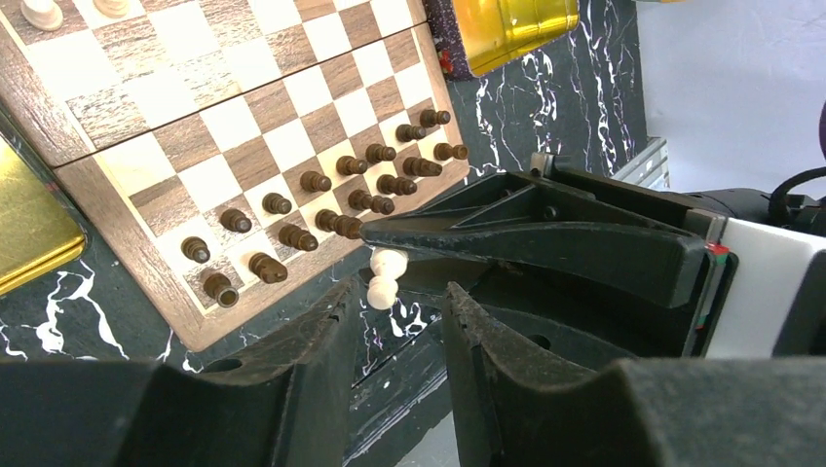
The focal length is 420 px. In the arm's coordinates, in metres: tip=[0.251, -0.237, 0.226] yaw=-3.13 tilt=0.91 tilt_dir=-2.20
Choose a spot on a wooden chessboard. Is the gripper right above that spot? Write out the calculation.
Wooden chessboard: pixel (216, 94)
Going straight down, the gripper lands at: (252, 227)
Offset right in the picture: about -0.010 m
Offset up in the picture: about 0.084 m
Picture right, in the arm's axes = (cos(yaw), sin(yaw)) = (cos(-3.13), sin(-3.13)) = (-1.000, -0.012)
Picture up, in the arm's axes = (-sin(yaw), cos(yaw)) = (0.012, -1.000)
Move = offset right * picture right + offset up * picture up = -0.010 * (-1.000, -0.012) + 0.084 * (0.012, -1.000) = (0.011, -0.084) m
Target = tip + move = (0.251, -0.237) + (0.011, -0.084) = (0.262, -0.321) m
Distance to move = sqrt(0.011^2 + (-0.084)^2) = 0.085 m
Lined up (within 0.02 m)? 0.085 >= 0.02, so no
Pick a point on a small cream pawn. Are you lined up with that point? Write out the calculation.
Small cream pawn: pixel (383, 287)
Going straight down, the gripper lands at: (252, 227)
Offset right in the picture: about 0.005 m
Offset up in the picture: about -0.006 m
Picture right, in the arm's axes = (cos(yaw), sin(yaw)) = (cos(-3.13), sin(-3.13)) = (-1.000, -0.012)
Picture up, in the arm's axes = (-sin(yaw), cos(yaw)) = (0.012, -1.000)
Move = offset right * picture right + offset up * picture up = 0.005 * (-1.000, -0.012) + (-0.006) * (0.012, -1.000) = (-0.005, 0.006) m
Target = tip + move = (0.251, -0.237) + (-0.005, 0.006) = (0.246, -0.231) m
Distance to move = sqrt((-0.005)^2 + 0.006^2) = 0.008 m
Lined up (within 0.02 m)? 0.008 < 0.02, so yes
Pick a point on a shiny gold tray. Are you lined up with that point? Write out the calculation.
Shiny gold tray: pixel (41, 233)
Going straight down, the gripper lands at: (252, 227)
Offset right in the picture: about -0.109 m
Offset up in the picture: about 0.000 m
Picture right, in the arm's axes = (cos(yaw), sin(yaw)) = (cos(-3.13), sin(-3.13)) = (-1.000, -0.012)
Picture up, in the arm's axes = (-sin(yaw), cos(yaw)) = (0.012, -1.000)
Move = offset right * picture right + offset up * picture up = -0.109 * (-1.000, -0.012) + 0.000 * (0.012, -1.000) = (0.109, 0.001) m
Target = tip + move = (0.251, -0.237) + (0.109, 0.001) = (0.360, -0.236) m
Distance to move = sqrt(0.109^2 + 0.001^2) = 0.109 m
Lined up (within 0.02 m)? 0.109 >= 0.02, so no
